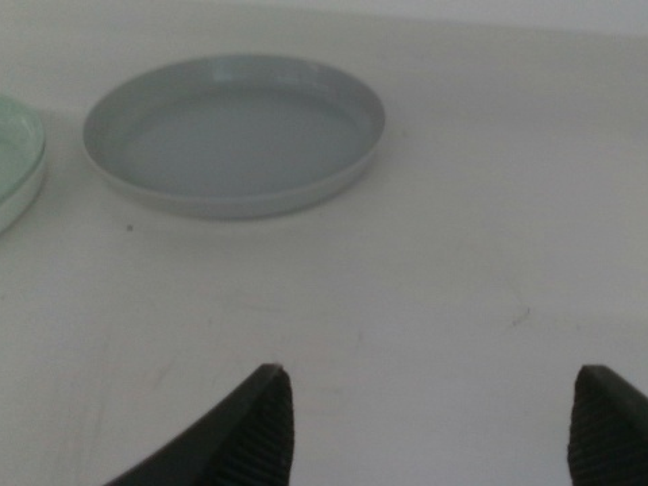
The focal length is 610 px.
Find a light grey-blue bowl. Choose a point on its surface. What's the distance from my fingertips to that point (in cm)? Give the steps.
Where the fingertips would meet: at (437, 404), depth ≈ 11.9 cm
Light grey-blue bowl: at (234, 130), depth ≈ 41.3 cm
Ahead = object depth - fingertip depth = 41.3 - 11.9 = 29.4 cm
Right of the fingertips ≈ -12.1 cm
Down from the fingertips ≈ -10.7 cm
Distance = √(ahead² + right² + down²) = √(29.4² + (-12.1)² + (-10.7)²) = 33.5 cm
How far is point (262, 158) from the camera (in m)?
0.39
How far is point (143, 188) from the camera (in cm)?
36.1
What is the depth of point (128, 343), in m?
0.28
